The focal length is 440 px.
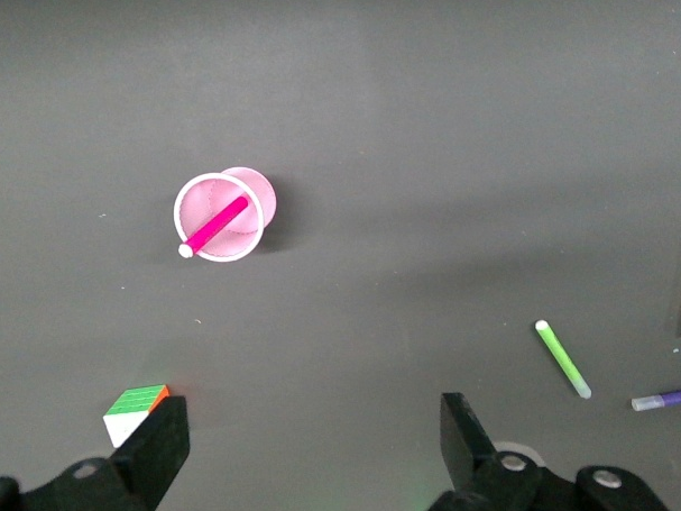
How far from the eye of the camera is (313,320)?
570mm

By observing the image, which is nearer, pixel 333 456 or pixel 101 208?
pixel 101 208

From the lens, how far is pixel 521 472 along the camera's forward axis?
0.100 m

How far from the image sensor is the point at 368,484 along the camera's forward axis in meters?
0.647

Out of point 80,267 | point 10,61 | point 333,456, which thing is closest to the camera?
point 10,61

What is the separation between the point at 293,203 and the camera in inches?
20.72

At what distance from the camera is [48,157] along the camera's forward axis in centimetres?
51.8

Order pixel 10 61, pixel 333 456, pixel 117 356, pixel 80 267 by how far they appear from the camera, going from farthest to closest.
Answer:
pixel 333 456, pixel 117 356, pixel 80 267, pixel 10 61

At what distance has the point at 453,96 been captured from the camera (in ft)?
1.590

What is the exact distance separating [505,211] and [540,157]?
72 mm

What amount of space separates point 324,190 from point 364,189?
1.84 inches

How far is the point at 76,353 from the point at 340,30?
0.539 m

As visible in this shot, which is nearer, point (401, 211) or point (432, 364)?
point (401, 211)

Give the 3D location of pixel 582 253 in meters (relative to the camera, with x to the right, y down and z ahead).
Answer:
(0.300, -0.003, 0.533)

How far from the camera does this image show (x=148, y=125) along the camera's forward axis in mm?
504

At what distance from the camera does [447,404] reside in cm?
13.6

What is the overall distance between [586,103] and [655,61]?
80mm

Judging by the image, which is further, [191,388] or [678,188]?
[191,388]

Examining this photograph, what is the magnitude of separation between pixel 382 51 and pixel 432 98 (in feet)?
0.247

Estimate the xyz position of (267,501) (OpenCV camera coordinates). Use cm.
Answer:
(-11.2, 37.8, 66.3)

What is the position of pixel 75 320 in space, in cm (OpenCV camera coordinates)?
(-35.5, 8.7, 58.0)

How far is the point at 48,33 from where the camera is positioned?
47.8cm

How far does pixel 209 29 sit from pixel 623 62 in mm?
452
